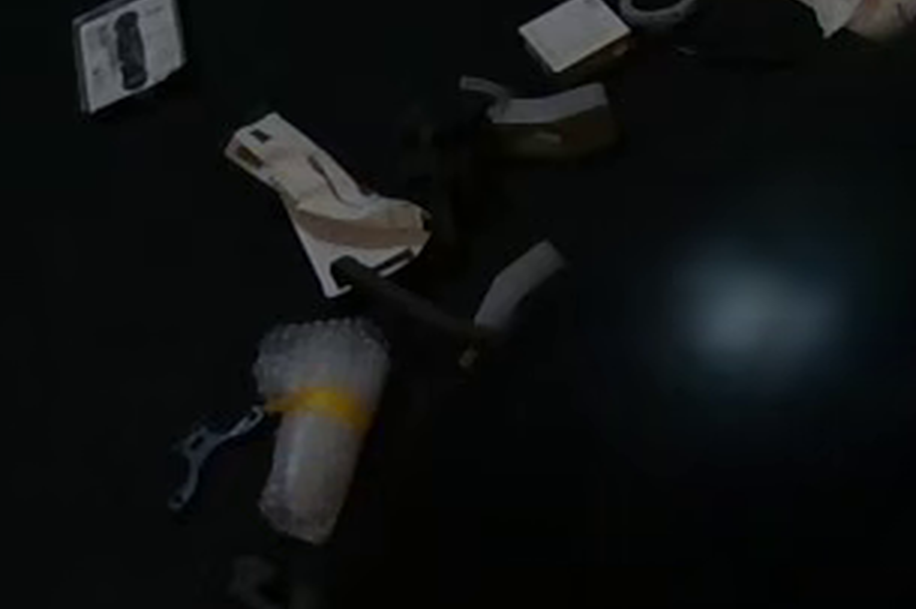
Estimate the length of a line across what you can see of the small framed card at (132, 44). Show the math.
Physical size ≈ 10.6 cm
Opposite edges: (76, 72), (182, 21)
Size in pixels = √((182 - 76)² + (72 - 21)²) = 118 px
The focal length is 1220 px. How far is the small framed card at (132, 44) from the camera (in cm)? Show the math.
Depth = focal length · physical size / size in pixels = 1220 · 10.6 / 118 = 109.6 cm
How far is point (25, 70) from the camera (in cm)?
112.5
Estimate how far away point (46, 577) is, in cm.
87.0
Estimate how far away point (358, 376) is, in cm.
83.2
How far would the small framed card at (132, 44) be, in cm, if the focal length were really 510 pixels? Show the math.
Depth = focal length · physical size / size in pixels = 510 · 10.6 / 118 = 45.8 cm
